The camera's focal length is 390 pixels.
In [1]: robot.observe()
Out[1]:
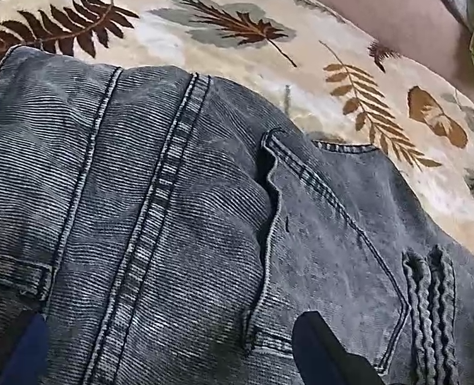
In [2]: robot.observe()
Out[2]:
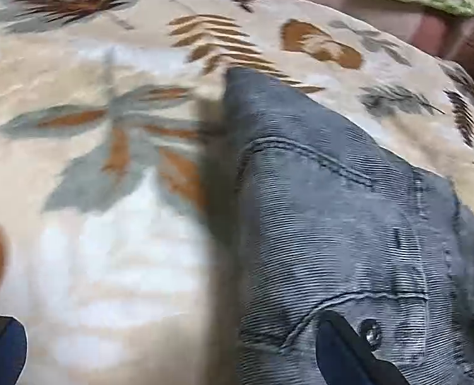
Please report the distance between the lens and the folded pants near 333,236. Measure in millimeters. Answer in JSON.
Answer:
{"result_mm": 171}
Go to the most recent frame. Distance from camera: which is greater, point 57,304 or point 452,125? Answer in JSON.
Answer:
{"result": "point 452,125"}
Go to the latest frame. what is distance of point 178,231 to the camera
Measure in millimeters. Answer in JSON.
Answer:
{"result_mm": 198}
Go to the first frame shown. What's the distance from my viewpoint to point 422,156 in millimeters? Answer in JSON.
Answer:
{"result_mm": 383}
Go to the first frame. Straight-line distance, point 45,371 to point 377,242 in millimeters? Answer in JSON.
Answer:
{"result_mm": 206}
